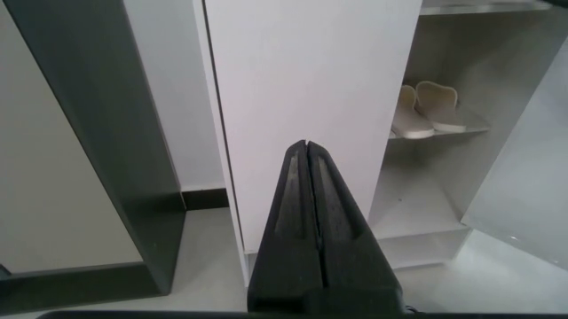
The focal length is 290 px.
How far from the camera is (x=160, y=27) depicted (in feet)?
1.81

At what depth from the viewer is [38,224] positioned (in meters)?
0.46

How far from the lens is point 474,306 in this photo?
0.61 metres

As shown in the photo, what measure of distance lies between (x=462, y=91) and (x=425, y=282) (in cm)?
43.0

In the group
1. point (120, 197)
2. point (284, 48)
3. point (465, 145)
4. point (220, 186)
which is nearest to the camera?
point (284, 48)

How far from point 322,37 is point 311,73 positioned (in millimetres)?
45

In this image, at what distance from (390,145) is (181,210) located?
595 mm

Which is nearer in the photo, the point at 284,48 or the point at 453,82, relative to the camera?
the point at 284,48

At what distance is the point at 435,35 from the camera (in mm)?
611

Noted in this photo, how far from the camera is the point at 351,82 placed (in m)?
0.38

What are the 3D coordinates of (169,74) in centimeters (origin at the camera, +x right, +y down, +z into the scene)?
(-24.3, -18.9, 60.9)

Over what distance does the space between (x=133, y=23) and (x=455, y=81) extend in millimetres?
663

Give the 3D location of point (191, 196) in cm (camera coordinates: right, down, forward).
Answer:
(-26.1, 9.3, 81.5)

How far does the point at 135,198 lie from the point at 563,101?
2.293 ft

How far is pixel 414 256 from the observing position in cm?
66.8

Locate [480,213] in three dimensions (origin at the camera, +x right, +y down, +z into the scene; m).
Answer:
(0.394, 0.099, 0.568)

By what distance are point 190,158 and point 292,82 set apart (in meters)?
0.46

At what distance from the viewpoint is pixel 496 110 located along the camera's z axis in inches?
19.80

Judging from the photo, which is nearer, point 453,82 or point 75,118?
point 75,118

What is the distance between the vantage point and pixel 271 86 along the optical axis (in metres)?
0.37

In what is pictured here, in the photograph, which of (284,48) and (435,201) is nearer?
(284,48)

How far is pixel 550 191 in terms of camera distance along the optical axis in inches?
18.73

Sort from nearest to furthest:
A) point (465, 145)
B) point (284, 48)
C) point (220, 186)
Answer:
point (284, 48) → point (465, 145) → point (220, 186)
